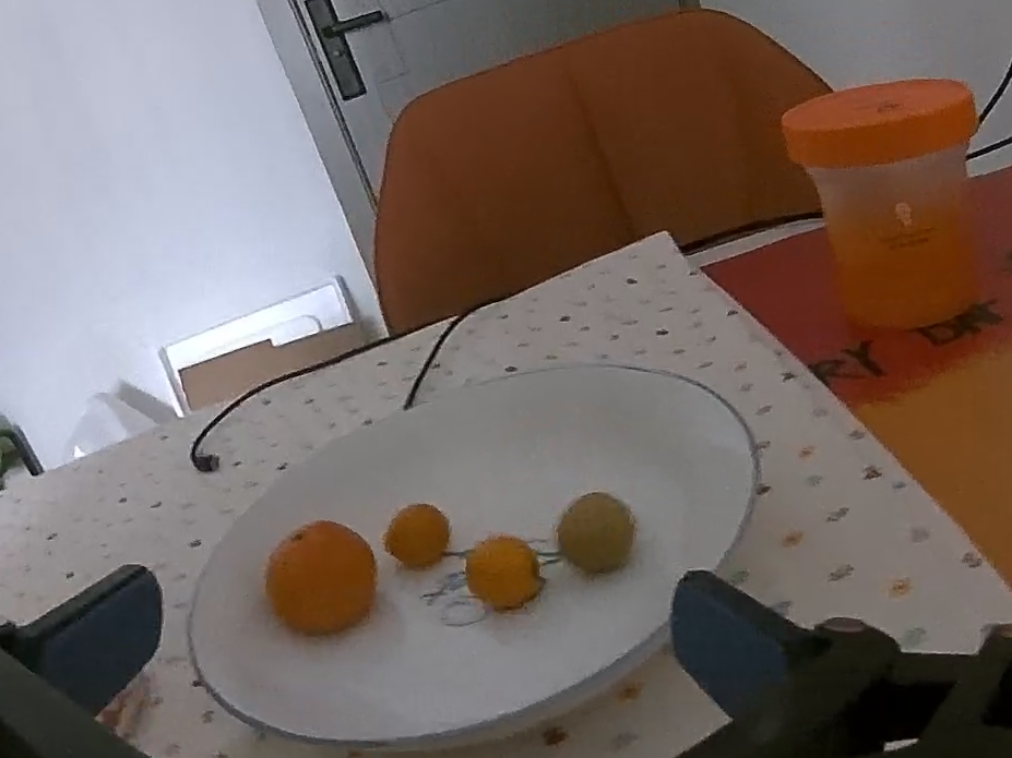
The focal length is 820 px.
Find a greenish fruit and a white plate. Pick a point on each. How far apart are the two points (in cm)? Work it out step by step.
Greenish fruit: at (594, 530), depth: about 25.9 cm
White plate: at (706, 446), depth: about 26.5 cm
Difference in the image plane: about 4.8 cm
Depth difference = 26.5 - 25.9 = 0.6 cm
Straight-line distance = sqrt(difference in the image plane^2 + depth difference^2) = sqrt(4.8^2 + 0.6^2) = 4.8 cm
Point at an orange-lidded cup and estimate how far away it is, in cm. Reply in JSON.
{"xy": [894, 206], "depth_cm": 31.0}
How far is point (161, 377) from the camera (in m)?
1.83
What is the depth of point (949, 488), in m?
0.24
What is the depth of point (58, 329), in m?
1.78
